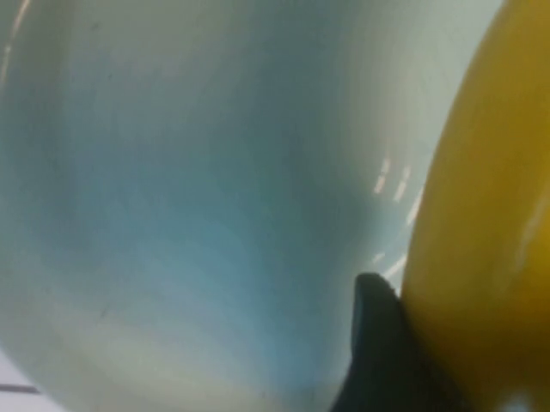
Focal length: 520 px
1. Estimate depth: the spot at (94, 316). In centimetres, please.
The depth is 16.0 centimetres.
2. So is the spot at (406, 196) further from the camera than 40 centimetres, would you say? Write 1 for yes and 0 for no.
0
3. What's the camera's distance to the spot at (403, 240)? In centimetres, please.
17.0 centimetres from the camera.
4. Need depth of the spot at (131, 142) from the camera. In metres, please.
I'd estimate 0.154 metres.
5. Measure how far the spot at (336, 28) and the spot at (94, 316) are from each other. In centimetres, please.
Estimated: 11.4 centimetres.
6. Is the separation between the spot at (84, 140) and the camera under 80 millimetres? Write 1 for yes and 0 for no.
0
